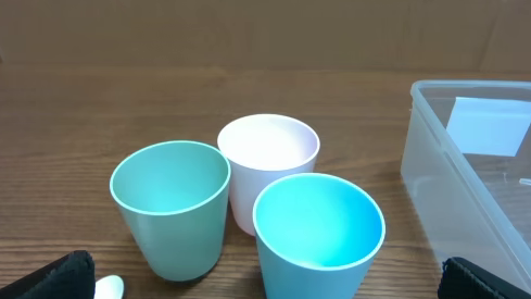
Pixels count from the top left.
### Would nudging the camera leftward bring the teal cup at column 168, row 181 closer to the middle of the view? Format: JSON
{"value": "yes"}

### If this photo were printed and then turned round through a full circle, which side would the teal cup be on, right or left? Format: JSON
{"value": "left"}

### With sorted(objs, key=lambda o: o.x), would the container at column 509, row 160 appear before or after a detection at the image's centre column? Format: JSON
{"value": "after"}

